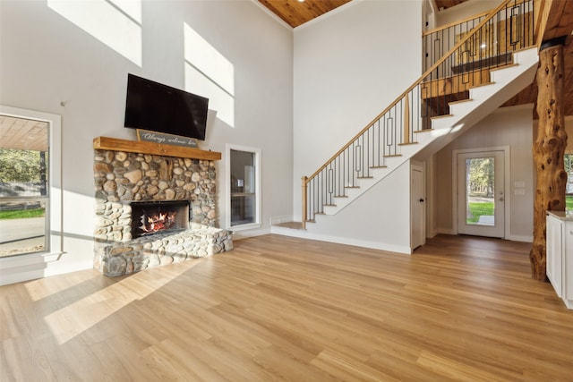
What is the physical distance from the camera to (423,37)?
5.53 m

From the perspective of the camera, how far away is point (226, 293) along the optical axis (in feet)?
9.66

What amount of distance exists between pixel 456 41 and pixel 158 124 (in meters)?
6.48

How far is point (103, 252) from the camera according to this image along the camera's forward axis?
12.2 ft

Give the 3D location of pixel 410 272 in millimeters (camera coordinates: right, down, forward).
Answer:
(1698, 1116, 3652)

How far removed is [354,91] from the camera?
643cm

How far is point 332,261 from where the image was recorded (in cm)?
420

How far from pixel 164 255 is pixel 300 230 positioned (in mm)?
3055

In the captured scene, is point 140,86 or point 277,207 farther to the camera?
point 277,207

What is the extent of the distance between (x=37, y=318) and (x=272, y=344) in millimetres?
2186

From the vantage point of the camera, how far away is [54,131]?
358cm

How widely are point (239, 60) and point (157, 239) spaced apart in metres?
4.34

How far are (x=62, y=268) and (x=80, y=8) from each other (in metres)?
3.69

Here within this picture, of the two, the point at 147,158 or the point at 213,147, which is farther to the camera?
the point at 213,147

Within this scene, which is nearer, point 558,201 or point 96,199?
point 558,201

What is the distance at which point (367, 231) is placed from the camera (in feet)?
17.0

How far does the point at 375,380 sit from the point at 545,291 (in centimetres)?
267

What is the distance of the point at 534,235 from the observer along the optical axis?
3.33 m

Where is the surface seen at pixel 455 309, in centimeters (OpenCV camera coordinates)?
(161, 113, 254)

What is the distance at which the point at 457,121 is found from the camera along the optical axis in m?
4.24

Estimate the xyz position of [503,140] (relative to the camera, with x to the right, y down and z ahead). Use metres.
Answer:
(4.99, -1.17, 6.13)

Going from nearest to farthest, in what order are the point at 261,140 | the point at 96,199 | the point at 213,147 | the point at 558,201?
the point at 558,201, the point at 96,199, the point at 213,147, the point at 261,140

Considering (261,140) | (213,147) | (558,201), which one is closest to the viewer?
(558,201)
